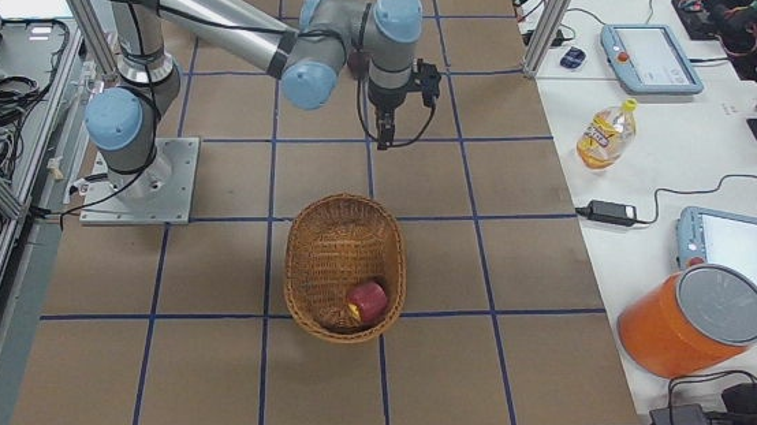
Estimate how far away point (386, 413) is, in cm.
96.6
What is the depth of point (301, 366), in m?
1.008
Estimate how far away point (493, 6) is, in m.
1.564
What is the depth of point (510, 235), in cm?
115.4
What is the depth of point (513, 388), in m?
0.982
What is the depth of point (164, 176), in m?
1.177
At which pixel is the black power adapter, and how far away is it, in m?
(621, 213), 1.243 m
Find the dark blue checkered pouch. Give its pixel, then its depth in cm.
(573, 58), 152.1 cm
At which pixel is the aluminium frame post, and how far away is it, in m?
(554, 23), 1.255 m
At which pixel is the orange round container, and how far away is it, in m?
(694, 320), 0.916 m
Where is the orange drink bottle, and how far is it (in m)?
(610, 131), 1.241 m
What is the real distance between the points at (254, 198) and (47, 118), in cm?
155.6
